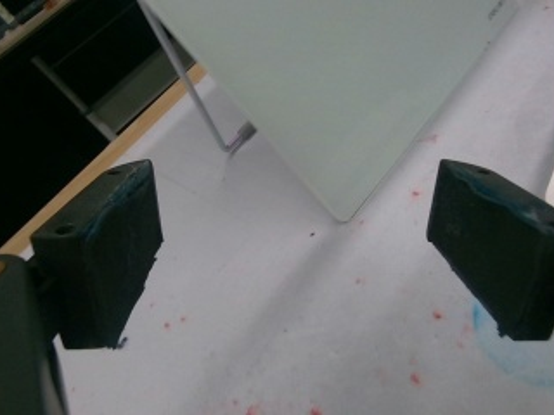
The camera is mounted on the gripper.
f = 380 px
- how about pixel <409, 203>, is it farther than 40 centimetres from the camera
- no
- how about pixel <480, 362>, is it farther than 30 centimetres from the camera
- no
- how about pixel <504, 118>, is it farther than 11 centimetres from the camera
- yes
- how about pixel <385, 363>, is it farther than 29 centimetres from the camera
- no
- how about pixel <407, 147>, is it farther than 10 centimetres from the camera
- yes
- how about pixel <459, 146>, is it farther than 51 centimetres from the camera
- no
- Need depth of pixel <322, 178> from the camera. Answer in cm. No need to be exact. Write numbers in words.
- twenty-one centimetres
